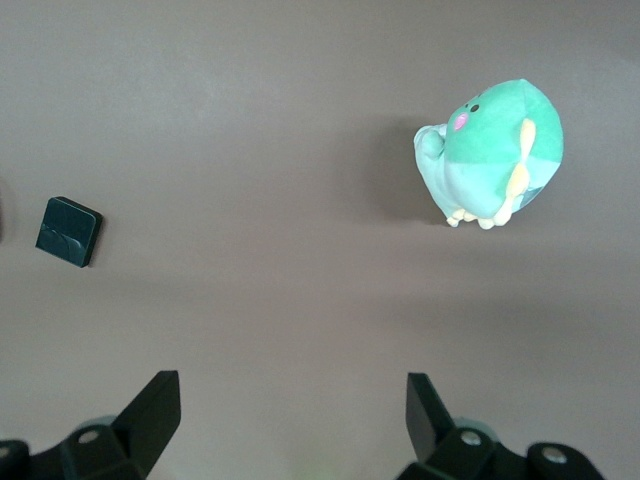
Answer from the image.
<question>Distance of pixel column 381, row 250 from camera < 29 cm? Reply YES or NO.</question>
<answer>NO</answer>
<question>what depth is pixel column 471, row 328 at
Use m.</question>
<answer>around 0.560 m</answer>
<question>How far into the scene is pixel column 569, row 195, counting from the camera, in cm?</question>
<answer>around 51.3 cm</answer>
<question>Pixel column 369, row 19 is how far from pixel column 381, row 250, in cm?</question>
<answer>around 29.7 cm</answer>
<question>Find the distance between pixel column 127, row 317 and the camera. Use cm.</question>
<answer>around 58.4 cm</answer>
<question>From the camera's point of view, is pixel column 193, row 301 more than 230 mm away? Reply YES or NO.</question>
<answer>YES</answer>
